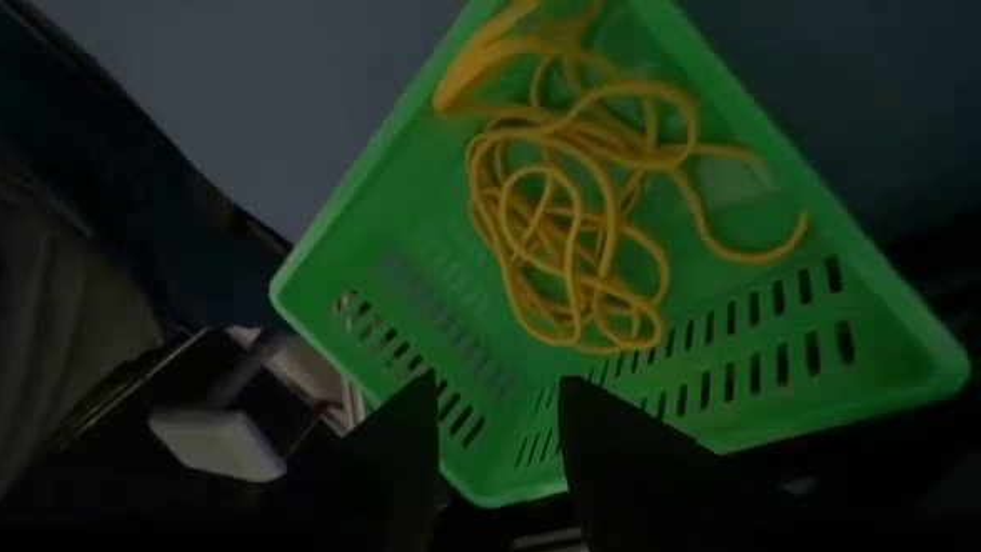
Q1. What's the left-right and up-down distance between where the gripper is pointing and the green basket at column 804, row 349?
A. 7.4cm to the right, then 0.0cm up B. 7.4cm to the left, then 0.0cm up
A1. A

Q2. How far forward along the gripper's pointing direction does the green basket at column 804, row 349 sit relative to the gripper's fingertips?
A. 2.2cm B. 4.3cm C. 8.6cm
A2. A

